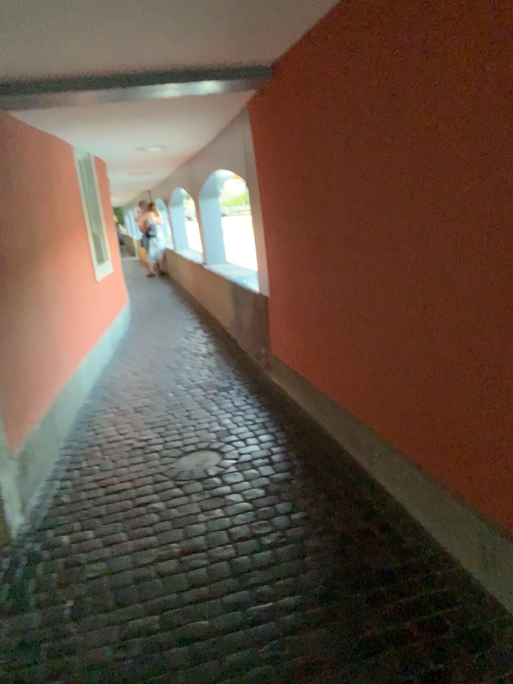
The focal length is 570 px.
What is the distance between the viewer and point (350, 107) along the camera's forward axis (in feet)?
7.79

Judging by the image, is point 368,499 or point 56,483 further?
point 56,483

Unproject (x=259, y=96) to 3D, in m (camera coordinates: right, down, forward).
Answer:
(0.02, -1.47, 3.54)

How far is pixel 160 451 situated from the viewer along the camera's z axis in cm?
325

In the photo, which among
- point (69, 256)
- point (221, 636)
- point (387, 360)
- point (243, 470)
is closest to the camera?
point (221, 636)

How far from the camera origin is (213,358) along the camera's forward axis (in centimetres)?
498

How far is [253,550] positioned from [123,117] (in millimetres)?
3066

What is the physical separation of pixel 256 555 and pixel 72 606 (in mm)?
693

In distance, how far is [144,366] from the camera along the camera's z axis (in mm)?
4930

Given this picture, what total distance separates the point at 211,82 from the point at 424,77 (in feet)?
5.31

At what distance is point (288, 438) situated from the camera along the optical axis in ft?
10.6

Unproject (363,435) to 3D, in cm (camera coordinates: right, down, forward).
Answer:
(53, 49, 279)

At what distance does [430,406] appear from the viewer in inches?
83.6

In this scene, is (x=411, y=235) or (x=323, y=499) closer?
(x=411, y=235)

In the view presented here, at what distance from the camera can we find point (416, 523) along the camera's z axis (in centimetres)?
230

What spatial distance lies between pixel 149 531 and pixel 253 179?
99.3 inches

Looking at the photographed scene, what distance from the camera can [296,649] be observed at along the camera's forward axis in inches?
69.4

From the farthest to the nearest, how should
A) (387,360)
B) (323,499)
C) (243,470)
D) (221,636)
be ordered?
(243,470) > (323,499) > (387,360) > (221,636)

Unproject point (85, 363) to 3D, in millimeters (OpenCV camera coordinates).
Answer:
(-1436, 244, 4836)

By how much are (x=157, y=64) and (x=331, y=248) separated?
1.26 meters

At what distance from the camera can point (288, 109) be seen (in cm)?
309

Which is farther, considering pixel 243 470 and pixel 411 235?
pixel 243 470

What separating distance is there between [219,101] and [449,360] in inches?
102
